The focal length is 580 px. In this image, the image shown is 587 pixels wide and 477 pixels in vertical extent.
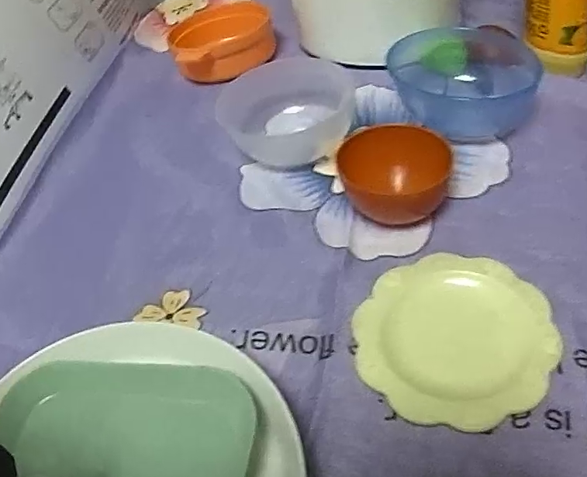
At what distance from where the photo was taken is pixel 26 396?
271 millimetres

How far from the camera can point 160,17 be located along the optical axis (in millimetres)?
592

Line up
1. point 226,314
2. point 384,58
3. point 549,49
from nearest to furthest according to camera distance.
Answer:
point 226,314
point 549,49
point 384,58

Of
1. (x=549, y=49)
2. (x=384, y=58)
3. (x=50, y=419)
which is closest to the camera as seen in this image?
(x=50, y=419)

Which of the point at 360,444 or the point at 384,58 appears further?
the point at 384,58

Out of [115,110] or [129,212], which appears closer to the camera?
[129,212]

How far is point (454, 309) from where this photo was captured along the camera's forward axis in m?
0.274

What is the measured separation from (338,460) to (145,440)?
0.291 feet

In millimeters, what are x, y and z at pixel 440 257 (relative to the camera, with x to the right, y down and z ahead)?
(77, 8, 296)

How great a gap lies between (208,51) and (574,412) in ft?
1.231

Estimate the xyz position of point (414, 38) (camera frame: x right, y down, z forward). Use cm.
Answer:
(8.9, -14.9, 40.3)

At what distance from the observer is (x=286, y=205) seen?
1.165 feet

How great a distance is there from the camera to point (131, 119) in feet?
1.516

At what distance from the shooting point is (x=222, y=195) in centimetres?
37.5

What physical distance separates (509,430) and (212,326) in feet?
0.515

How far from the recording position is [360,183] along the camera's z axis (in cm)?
33.4

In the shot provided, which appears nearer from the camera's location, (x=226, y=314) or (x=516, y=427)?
(x=516, y=427)

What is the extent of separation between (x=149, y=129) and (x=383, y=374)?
290mm

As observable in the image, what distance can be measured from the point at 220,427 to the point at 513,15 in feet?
1.512

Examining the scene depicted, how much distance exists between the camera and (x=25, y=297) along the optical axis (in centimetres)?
34.2

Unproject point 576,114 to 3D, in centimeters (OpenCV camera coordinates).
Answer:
(20.5, -9.8, 38.0)

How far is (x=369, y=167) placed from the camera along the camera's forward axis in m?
0.337

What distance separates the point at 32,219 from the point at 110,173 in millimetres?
67
